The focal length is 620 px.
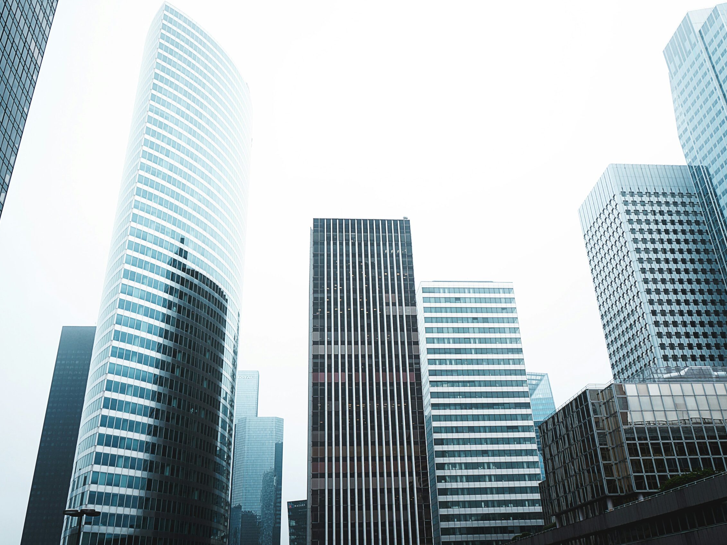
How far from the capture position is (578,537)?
213 ft

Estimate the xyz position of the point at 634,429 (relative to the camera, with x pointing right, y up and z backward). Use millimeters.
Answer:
(32317, -18687, -73572)

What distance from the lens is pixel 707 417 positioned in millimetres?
74120

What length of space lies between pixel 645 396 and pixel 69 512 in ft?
209

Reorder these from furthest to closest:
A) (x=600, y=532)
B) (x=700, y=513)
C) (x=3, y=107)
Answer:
(x=3, y=107)
(x=600, y=532)
(x=700, y=513)

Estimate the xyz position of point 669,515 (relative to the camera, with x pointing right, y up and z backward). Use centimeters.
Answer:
(2399, -1904, -4843)

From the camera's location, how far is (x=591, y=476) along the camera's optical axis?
77203 mm

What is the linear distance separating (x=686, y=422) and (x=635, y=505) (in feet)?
84.8

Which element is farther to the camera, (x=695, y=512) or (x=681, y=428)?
(x=681, y=428)

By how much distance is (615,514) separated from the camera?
187 ft

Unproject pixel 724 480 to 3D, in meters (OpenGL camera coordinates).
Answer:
(24.32, -13.99, -41.55)

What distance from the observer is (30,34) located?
78820mm

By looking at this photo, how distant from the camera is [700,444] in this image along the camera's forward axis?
7262cm

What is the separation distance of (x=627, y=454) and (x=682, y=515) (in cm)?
2659

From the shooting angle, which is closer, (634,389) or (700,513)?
(700,513)

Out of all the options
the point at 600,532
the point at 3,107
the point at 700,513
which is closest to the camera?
the point at 700,513

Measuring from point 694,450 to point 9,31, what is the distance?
94.3 metres

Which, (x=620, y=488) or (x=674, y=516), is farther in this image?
(x=620, y=488)

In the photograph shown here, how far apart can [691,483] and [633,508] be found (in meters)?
9.90

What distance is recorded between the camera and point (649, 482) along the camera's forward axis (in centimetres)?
7101

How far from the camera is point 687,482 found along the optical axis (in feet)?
168

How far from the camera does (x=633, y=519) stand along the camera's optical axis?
53.5m

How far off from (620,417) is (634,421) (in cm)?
174
